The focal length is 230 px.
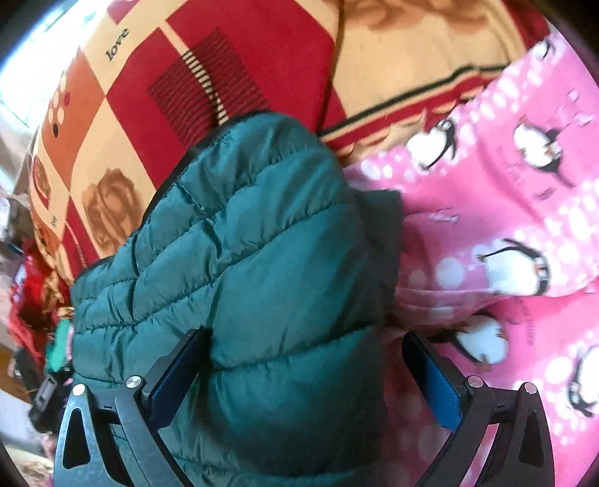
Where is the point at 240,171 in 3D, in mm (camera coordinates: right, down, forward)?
(-33, -50, 113)

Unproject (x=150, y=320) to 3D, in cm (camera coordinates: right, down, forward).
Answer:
(-9.4, 3.4, 11.9)

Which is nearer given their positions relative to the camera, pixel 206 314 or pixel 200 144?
pixel 206 314

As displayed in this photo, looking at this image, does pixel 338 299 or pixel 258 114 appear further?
pixel 258 114

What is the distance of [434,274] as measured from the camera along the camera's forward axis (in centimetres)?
12.2

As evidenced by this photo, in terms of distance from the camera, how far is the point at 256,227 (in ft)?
0.32

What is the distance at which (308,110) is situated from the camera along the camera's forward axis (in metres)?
0.17

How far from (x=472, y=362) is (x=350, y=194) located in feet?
0.37

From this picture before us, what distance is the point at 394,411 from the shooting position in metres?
0.10

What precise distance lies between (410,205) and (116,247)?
0.42 metres

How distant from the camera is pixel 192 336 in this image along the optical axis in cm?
9.4

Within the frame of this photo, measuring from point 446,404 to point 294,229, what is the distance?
3.63 inches

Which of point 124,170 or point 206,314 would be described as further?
point 124,170

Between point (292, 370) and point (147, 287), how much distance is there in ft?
0.36

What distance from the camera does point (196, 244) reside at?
0.368 ft

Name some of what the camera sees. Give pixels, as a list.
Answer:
- pink blanket (505, 224)

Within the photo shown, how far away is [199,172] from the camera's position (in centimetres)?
12.3

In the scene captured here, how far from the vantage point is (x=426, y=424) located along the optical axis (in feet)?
0.28
